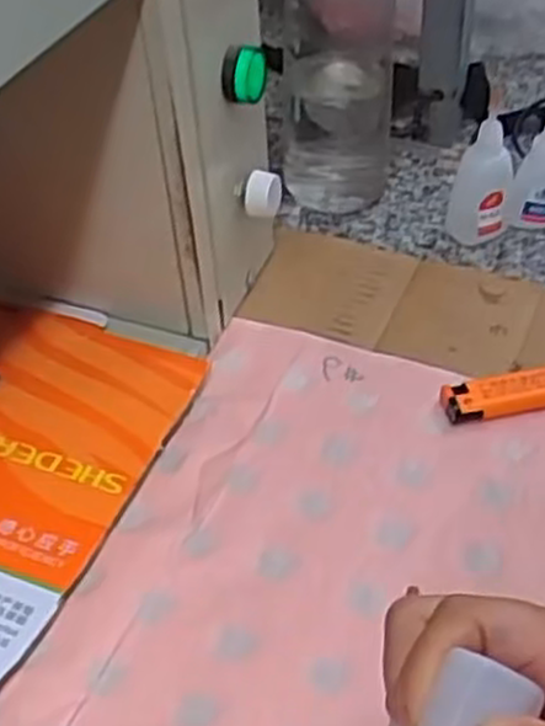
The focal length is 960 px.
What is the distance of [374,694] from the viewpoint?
399mm

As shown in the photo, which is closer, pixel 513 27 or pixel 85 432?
pixel 85 432

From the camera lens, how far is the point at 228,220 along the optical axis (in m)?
0.57

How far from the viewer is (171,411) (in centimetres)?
50.8

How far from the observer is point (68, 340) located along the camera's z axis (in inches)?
21.87

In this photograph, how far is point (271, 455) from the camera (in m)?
0.50

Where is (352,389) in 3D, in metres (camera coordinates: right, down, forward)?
(0.045, 0.015, 0.538)

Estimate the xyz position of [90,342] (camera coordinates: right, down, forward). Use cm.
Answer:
(-10.3, -1.1, 55.4)

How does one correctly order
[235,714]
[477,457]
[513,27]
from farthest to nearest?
[513,27] → [477,457] → [235,714]

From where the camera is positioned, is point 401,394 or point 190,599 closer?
point 190,599

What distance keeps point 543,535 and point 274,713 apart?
0.16 metres

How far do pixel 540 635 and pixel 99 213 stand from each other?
1.117ft

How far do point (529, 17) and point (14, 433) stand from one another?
0.54 meters

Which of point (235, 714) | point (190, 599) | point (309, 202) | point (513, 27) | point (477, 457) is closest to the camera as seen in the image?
point (235, 714)

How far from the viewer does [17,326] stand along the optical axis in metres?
0.56

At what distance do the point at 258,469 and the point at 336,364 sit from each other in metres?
0.09

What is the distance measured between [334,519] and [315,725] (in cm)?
10.8

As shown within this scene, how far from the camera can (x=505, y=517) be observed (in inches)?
18.30

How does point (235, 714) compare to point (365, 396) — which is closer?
point (235, 714)

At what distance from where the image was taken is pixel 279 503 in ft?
1.57

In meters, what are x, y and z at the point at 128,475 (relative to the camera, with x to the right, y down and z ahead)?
(-0.072, 0.056, 0.479)

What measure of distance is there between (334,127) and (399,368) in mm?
275

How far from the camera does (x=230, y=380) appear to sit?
54.6 centimetres
